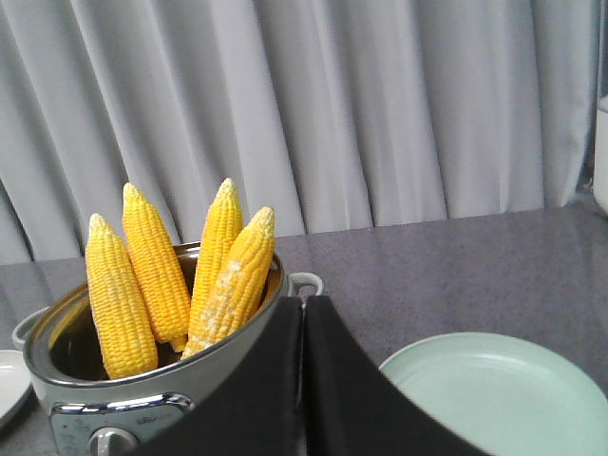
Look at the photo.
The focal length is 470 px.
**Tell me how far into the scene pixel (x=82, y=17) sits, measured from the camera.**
0.766 meters

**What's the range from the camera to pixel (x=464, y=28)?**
0.708 meters

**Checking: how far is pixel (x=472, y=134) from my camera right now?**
0.769 meters

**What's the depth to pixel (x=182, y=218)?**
0.916 meters

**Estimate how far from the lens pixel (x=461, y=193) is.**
0.808 meters

